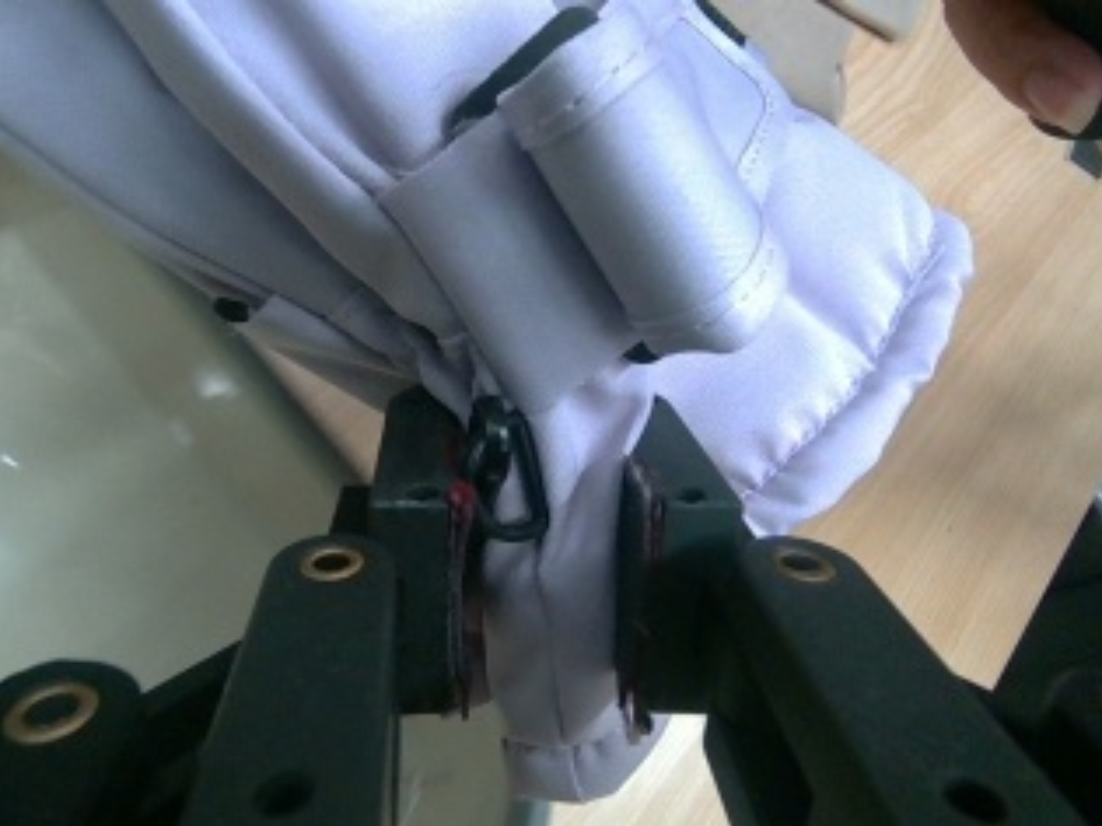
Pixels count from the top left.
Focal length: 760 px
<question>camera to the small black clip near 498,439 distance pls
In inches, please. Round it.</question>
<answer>3</answer>
